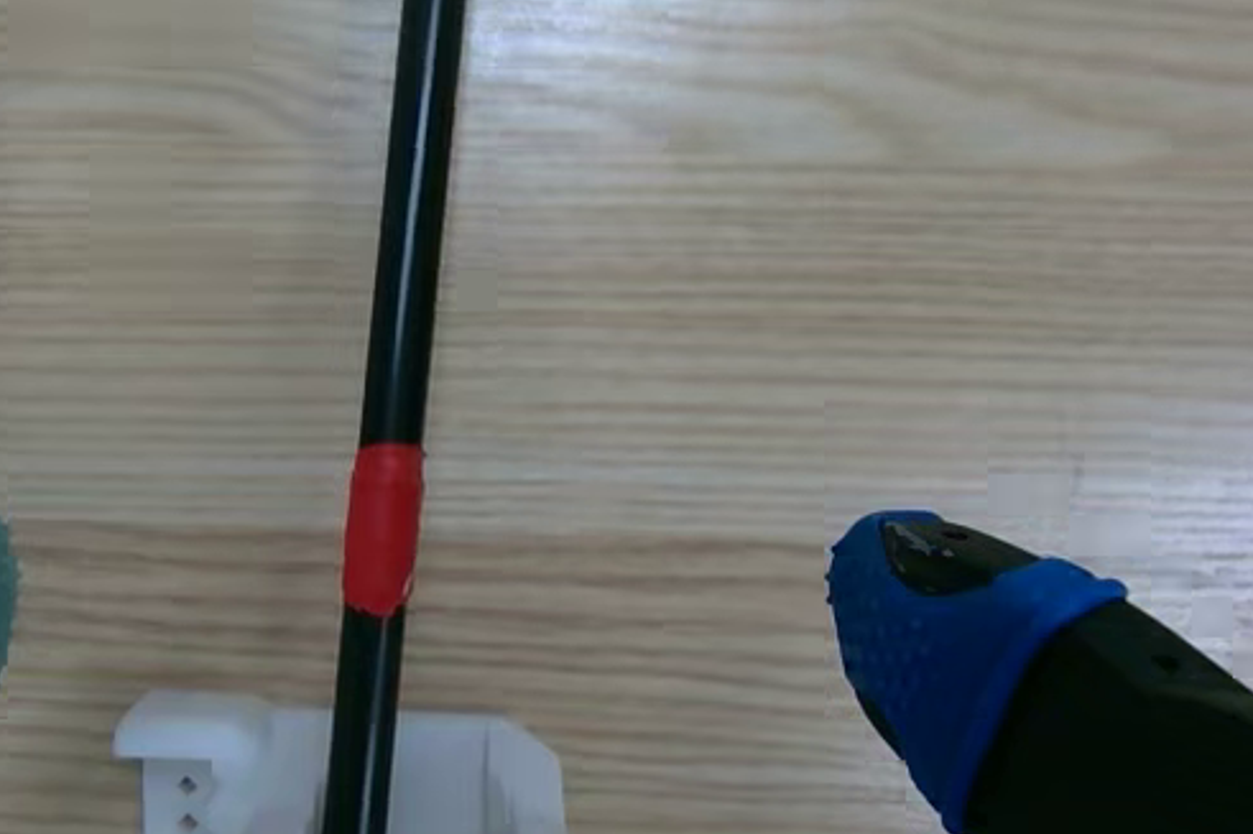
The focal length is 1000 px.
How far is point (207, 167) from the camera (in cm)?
20.4
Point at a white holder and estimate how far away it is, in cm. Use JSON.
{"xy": [442, 817], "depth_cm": 20.3}
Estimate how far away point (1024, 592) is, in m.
0.084
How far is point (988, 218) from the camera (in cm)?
20.9
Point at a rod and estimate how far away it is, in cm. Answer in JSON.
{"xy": [399, 286], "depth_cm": 18.2}
